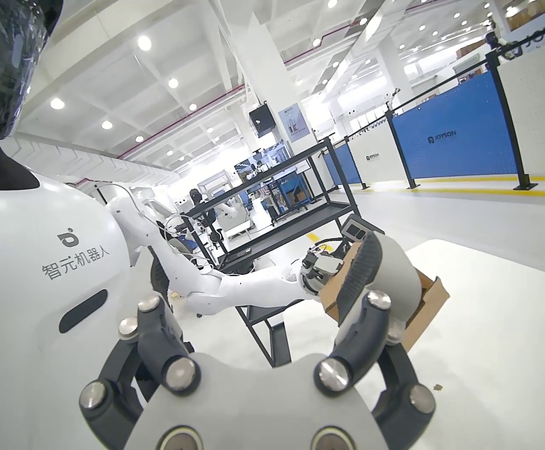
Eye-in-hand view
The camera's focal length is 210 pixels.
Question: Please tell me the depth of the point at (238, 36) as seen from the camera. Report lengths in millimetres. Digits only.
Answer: 3315

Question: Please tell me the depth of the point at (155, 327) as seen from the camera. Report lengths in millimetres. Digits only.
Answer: 73

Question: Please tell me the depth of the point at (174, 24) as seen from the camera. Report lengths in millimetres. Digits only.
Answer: 3624

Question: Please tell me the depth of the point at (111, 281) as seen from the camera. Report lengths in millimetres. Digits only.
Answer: 261

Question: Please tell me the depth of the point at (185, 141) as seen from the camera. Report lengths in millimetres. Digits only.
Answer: 6062

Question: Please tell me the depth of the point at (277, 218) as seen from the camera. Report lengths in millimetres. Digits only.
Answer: 3687

